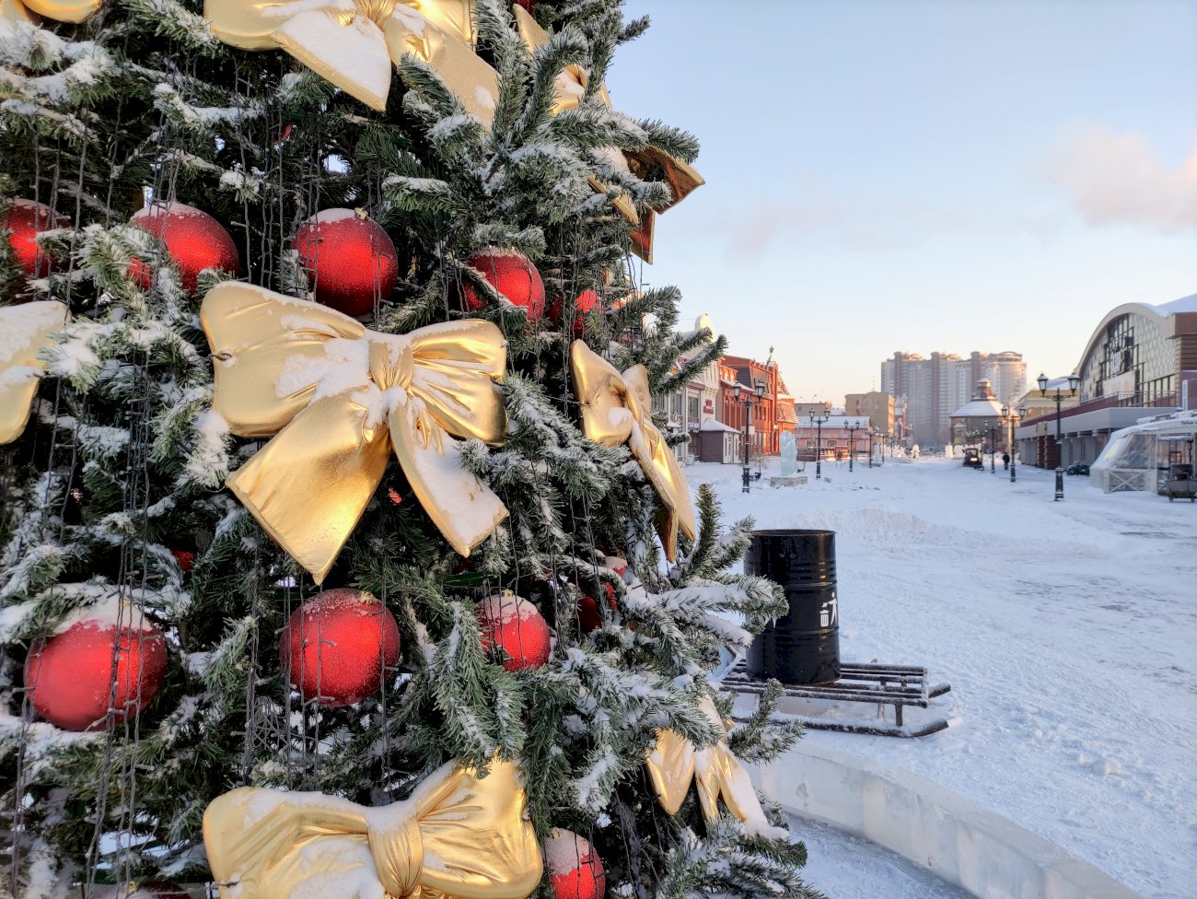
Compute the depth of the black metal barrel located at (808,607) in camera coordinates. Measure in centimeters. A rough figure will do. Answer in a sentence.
The camera sees the black metal barrel located at (808,607) at a depth of 410 centimeters.
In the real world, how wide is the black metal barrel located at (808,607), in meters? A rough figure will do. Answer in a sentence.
In reality, the black metal barrel located at (808,607) is 0.47 meters wide.
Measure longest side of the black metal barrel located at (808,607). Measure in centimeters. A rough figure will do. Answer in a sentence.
From one end to the other, the black metal barrel located at (808,607) is roughly 75 centimeters.
